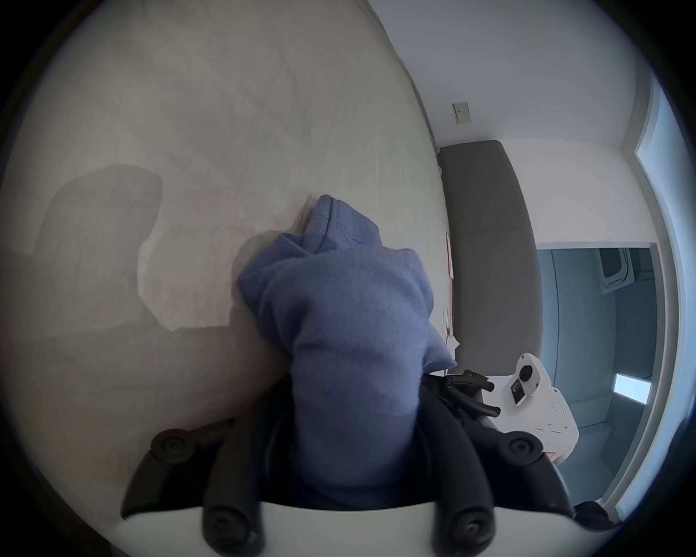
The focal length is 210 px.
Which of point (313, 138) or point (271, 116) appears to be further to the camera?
point (313, 138)

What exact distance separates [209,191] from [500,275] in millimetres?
1141

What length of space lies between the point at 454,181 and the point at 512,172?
1.344 ft

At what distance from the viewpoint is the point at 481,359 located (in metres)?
0.807

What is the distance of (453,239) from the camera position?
1041mm

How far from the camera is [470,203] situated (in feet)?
3.355

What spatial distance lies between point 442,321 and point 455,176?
3.369ft

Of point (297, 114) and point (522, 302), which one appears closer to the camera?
point (297, 114)

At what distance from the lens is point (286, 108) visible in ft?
0.288

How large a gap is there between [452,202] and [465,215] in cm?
12.3

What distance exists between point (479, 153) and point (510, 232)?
63.0 centimetres

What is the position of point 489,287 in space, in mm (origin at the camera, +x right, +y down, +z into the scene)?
(703, 41, 877)

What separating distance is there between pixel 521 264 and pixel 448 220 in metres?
0.482

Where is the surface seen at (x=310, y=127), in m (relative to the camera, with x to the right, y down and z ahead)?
(-0.024, -0.099, 0.109)

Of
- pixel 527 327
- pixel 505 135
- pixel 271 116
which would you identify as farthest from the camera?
pixel 505 135

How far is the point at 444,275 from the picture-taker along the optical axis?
713mm

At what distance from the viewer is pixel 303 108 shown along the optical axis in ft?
0.327

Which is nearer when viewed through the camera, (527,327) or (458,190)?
(527,327)

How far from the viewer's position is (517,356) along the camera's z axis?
711mm

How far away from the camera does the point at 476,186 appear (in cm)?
101.9

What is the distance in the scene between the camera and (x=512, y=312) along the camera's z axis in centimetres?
78.3

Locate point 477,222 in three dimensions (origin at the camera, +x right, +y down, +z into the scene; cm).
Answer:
(72.2, -31.9, 98.2)

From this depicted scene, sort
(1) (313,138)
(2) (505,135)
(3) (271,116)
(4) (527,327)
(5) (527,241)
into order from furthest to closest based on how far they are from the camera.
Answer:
(2) (505,135)
(5) (527,241)
(4) (527,327)
(1) (313,138)
(3) (271,116)
